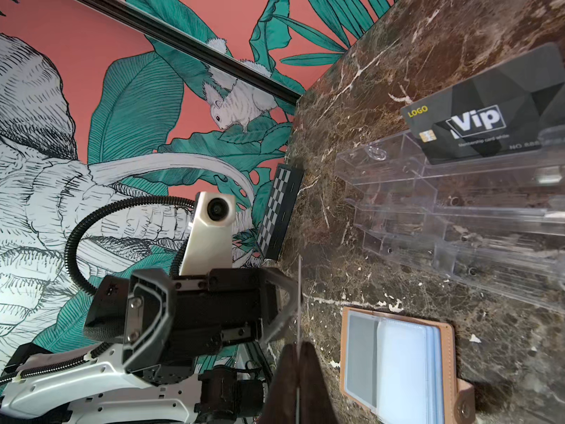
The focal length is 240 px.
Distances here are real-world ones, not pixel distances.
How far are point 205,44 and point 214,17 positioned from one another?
0.377 feet

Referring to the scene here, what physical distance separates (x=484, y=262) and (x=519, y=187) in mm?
64

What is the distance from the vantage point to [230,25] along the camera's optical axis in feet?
2.071

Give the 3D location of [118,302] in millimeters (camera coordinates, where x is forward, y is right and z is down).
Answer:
(248, -166, 86)

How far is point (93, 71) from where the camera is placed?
2.162 feet

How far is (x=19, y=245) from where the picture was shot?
617 millimetres

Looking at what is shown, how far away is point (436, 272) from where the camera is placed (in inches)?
9.27

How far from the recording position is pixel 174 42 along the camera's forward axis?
28.01 inches

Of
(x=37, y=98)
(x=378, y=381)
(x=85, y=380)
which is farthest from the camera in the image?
(x=37, y=98)

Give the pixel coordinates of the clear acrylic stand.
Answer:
[510,239]

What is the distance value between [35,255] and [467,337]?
2.926 feet

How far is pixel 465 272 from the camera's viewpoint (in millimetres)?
209

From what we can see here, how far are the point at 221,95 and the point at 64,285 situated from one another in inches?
25.92

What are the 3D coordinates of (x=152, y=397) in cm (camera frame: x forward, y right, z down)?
(41.6, -22.5, 30.0)

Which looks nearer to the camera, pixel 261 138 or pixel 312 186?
pixel 312 186

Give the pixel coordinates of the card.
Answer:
[299,293]

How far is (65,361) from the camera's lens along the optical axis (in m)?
0.320

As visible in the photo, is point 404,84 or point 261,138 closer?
point 404,84

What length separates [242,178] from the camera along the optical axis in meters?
0.801
